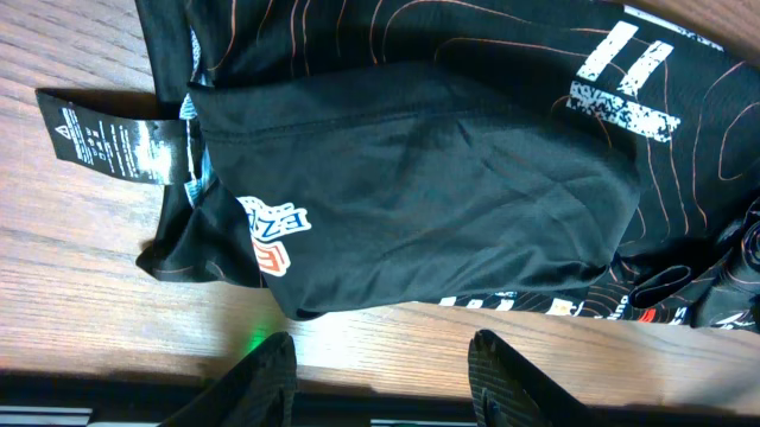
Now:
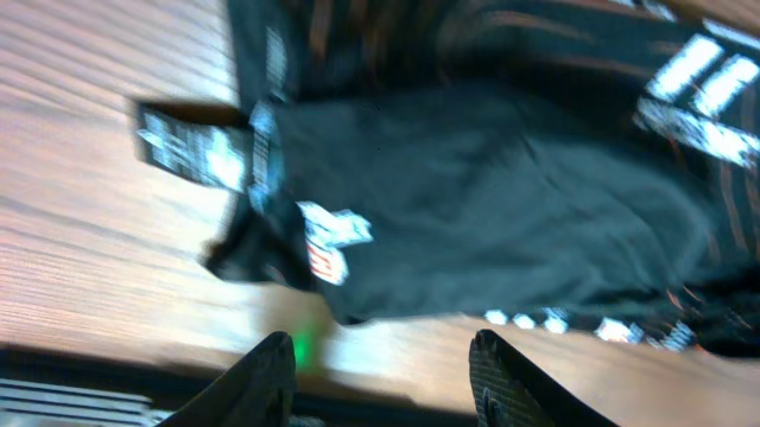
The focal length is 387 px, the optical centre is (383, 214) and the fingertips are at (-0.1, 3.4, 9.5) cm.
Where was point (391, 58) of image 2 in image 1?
[312, 37]
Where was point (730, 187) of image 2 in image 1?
[651, 164]
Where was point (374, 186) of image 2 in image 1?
[309, 174]
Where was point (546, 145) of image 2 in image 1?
[480, 127]
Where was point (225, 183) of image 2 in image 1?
[152, 177]
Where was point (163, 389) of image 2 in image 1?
[110, 399]
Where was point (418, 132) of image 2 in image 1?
[350, 116]
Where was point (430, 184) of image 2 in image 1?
[367, 170]
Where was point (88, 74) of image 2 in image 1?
out of view
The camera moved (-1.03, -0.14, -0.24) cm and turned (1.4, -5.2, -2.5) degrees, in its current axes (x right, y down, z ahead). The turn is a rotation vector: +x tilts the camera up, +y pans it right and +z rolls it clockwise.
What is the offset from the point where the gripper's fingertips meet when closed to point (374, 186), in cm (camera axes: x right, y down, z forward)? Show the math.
Match in image 1: (309, 174)
Lens distortion: small
Corrected for the turn = (309, 174) rotated by (-1.4, 5.2, 2.5) degrees = (347, 182)
Parallax in x = 347 − 374 = -27 px
Pixels from centre = 347 − 383 = -36 px
Depth = (focal length × move right − pixels from centre × move ahead) / parallax = (387 × (-1.03) − (-36) × (-0.24)) / (-27) = (-398.61 − 8.64) / (-27) = -407.25 / (-27) = 15.1 cm
Right of the camera = (x − centre x) × depth / focal length = (374 − 383) × 15.1 / 387 = -0.4 cm
Down from the camera = (y − centre y) × depth / focal length = (186 − 214) × 15.1 / 387 = -1.1 cm
Offset = (right, down, depth) − fingertips = (-0.4, -1.1, 15.1) − (-0.1, 3.4, 9.5) = (-0.3, -4.5, 5.6) cm
Between the fingers? no
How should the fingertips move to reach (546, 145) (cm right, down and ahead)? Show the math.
Match in image 1: (480, 127)
Lens distortion: small
Corrected for the turn = (480, 127) rotated by (-1.4, 5.2, 2.5) degrees = (521, 140)
Parallax in x = 521 − 546 = -25 px
Pixels from centre = 521 − 383 = 138 px
Depth = (focal length × move right − pixels from centre × move ahead) / parallax = (387 × (-1.03) − 138 × (-0.24)) / (-25) = (-398.61 − (-33.12)) / (-25) = -365.49 / (-25) = 14.6 cm
Right of the camera = (x − centre x) × depth / focal length = (546 − 383) × 14.6 / 387 = 6.1 cm
Down from the camera = (y − centre y) × depth / focal length = (145 − 214) × 14.6 / 387 = -2.6 cm
Offset = (right, down, depth) − fingertips = (6.1, -2.6, 14.6) − (-0.1, 3.4, 9.5) = (6.2, -6.0, 5.1) cm
Between the fingers? no
